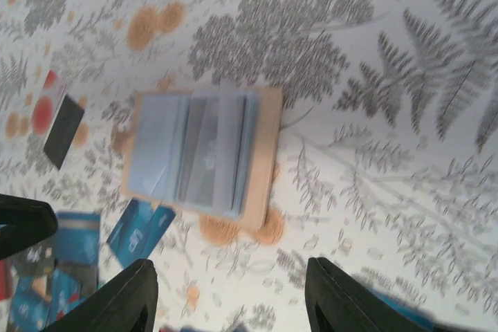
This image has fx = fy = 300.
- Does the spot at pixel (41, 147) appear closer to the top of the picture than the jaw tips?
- yes
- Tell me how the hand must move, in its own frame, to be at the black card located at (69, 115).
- 20.9 cm to the left / 2.7 cm down / 28.5 cm forward
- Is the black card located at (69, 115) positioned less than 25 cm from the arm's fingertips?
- no
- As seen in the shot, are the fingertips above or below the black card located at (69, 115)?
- below
